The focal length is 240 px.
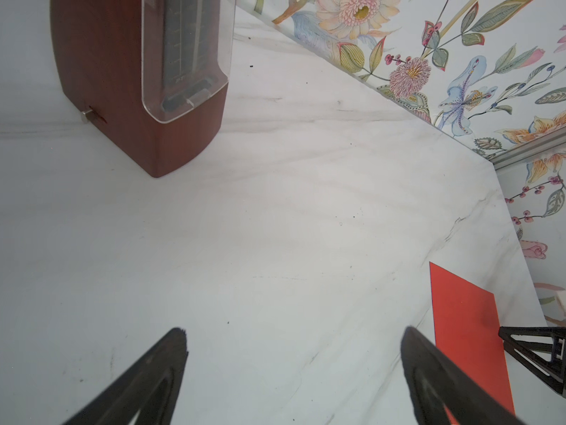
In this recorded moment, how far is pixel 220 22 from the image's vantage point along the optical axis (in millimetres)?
166

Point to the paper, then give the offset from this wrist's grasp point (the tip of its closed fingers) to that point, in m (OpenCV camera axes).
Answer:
[462, 316], offset (0.293, 0.110, 0.286)

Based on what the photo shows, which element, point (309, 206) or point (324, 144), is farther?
point (324, 144)

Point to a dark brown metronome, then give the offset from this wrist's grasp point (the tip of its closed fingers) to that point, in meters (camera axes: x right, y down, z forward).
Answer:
(123, 92), offset (-0.111, -0.124, 0.069)

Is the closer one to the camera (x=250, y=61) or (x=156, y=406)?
(x=156, y=406)

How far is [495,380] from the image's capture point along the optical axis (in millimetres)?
375

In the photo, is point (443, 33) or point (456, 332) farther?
point (443, 33)

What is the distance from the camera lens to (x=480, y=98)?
1.754 feet

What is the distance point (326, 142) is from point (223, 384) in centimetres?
29.4

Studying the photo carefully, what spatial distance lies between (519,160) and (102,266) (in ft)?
3.207

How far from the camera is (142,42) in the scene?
5.23 inches

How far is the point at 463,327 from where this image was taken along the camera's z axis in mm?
374

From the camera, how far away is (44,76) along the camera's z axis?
20.2 cm

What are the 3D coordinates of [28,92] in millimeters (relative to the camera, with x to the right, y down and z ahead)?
(-199, -88, 194)

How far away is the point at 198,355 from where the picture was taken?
19.6 centimetres

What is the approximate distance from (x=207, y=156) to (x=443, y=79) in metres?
0.537

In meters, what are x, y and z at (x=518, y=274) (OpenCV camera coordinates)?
(0.552, 0.136, 0.534)

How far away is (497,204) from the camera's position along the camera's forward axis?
595 mm

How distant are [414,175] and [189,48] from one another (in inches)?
16.57
